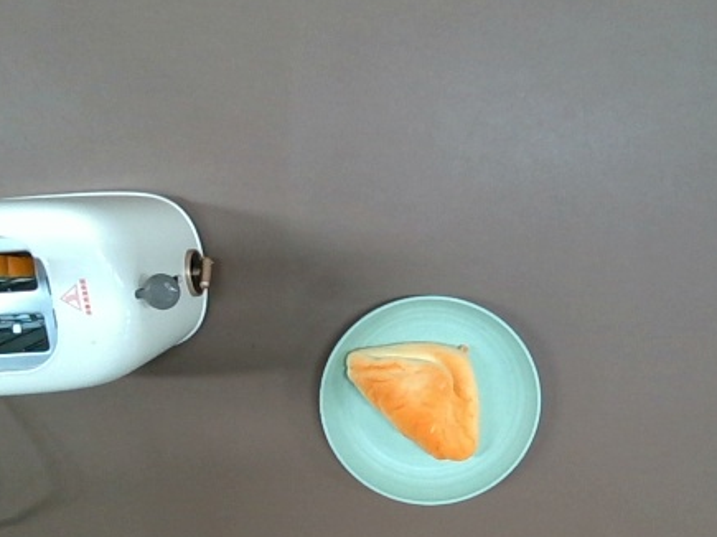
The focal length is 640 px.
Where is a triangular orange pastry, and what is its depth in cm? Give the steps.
Position in the image: (419, 384)
Edges: (370, 401), (478, 401)
Size in the image = 478 - 370 = 108 px
True size: about 9.7 cm
Depth = focal length * true size / size in the image = 640 * 9.7 / 108 = 57.5 cm
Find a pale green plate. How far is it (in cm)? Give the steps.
Position in the image: (386, 462)
Edges: (320, 400), (539, 400)
Size in the image = 539 - 320 = 219 px
True size: about 20.0 cm
Depth = focal length * true size / size in the image = 640 * 20.0 / 219 = 58.4 cm
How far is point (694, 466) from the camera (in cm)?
61.1
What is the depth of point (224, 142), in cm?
54.5
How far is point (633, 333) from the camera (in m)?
0.582
